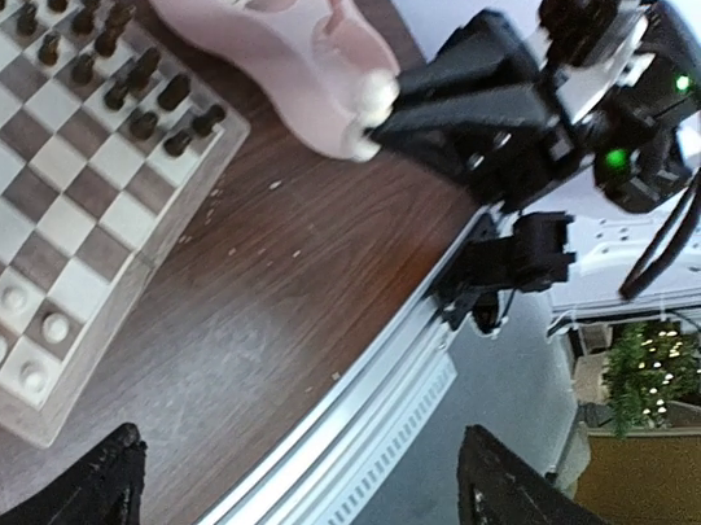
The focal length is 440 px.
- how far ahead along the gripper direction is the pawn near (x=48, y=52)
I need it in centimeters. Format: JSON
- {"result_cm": 21.1}
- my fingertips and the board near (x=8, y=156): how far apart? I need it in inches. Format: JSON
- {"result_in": 9.9}
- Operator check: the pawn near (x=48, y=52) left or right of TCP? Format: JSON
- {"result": "left"}
